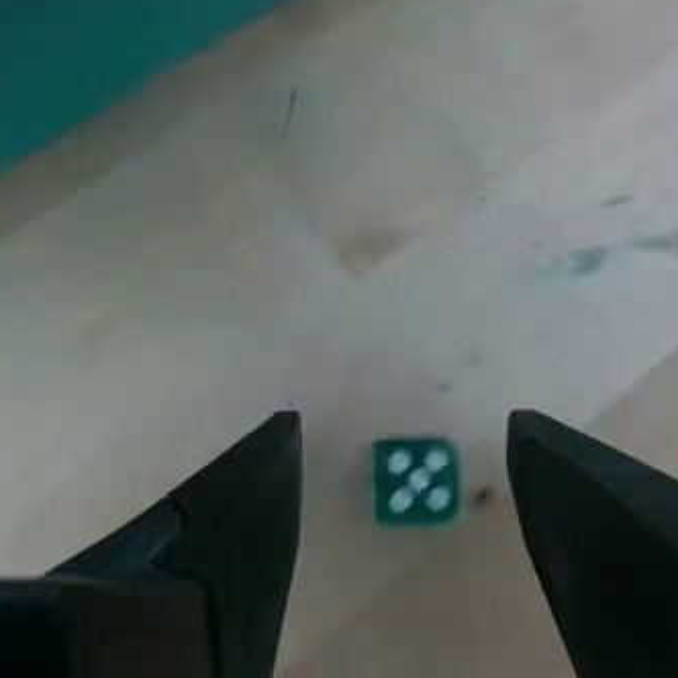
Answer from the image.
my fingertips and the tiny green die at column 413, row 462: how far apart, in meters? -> Approx. 0.009 m.
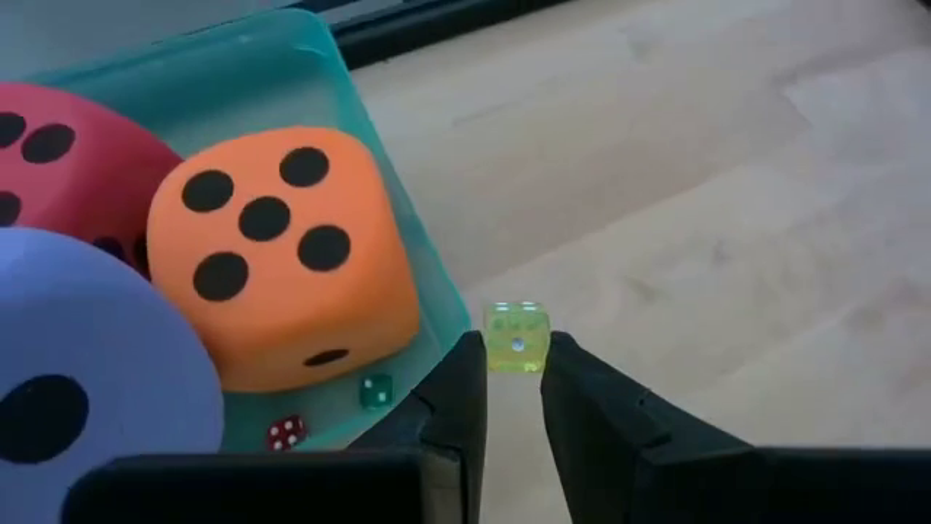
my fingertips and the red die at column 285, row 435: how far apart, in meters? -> Approx. 0.140 m.
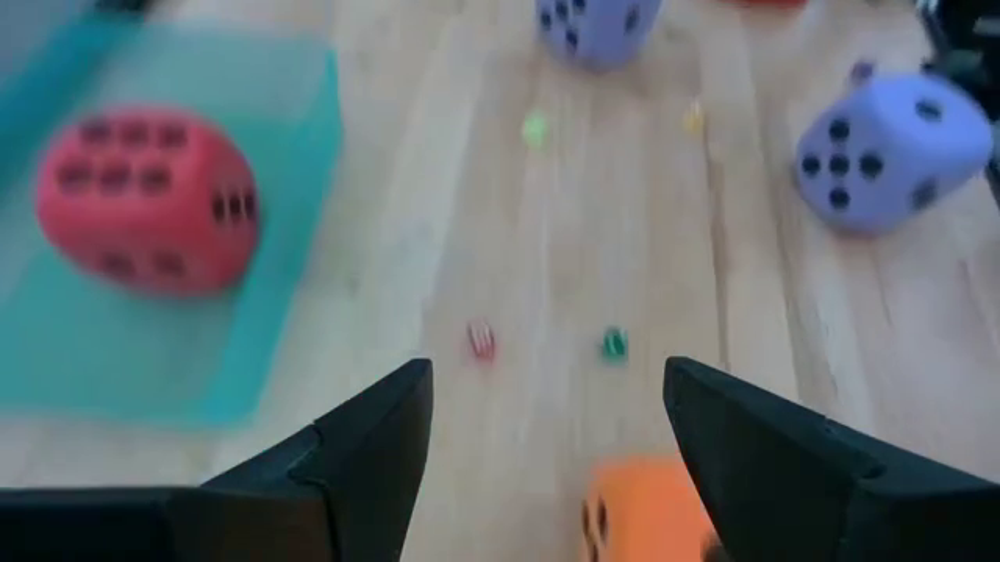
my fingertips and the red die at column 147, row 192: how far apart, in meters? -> Approx. 0.241 m.
